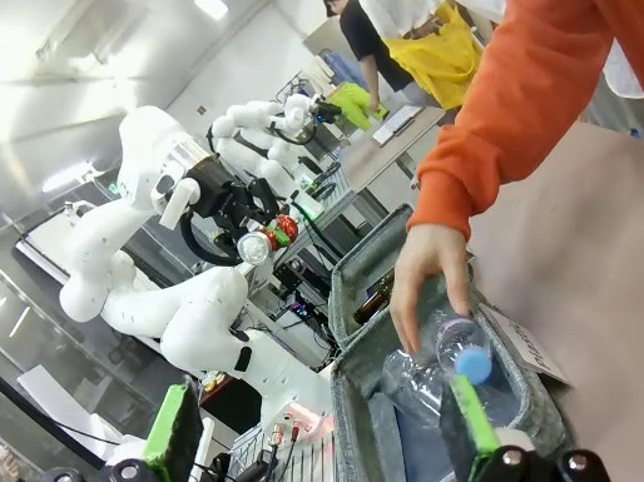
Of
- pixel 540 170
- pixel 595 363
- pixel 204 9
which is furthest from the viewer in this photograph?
pixel 204 9

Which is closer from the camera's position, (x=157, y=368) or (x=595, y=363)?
(x=595, y=363)

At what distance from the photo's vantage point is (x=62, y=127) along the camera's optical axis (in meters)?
3.478

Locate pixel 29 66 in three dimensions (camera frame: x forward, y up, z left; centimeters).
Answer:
(231.1, 113.6, 182.4)

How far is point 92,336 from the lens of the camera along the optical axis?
3.836 m

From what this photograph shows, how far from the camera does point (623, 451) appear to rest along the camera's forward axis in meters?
0.302

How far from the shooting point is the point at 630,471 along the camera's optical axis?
0.925 ft

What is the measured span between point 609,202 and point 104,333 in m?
4.325

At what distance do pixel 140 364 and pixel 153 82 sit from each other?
116.90 inches

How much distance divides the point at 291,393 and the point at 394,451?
0.456 metres

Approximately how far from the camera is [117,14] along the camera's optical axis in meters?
2.725

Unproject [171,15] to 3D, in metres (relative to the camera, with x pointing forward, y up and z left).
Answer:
(3.488, 1.984, 1.289)

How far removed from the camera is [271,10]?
5.408 meters

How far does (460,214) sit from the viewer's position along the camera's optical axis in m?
0.483

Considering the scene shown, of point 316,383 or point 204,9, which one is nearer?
point 316,383

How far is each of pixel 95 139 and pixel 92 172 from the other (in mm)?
477

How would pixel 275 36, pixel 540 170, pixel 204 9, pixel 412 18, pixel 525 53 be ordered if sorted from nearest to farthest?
pixel 525 53 < pixel 540 170 < pixel 412 18 < pixel 204 9 < pixel 275 36

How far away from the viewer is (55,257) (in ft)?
12.079

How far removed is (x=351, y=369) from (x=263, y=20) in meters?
5.749

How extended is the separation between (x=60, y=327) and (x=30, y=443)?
49.37 inches

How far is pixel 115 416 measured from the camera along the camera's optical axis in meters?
3.502

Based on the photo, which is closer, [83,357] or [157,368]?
[83,357]

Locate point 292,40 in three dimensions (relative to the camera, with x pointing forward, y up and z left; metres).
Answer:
(5.525, 2.608, 0.365)
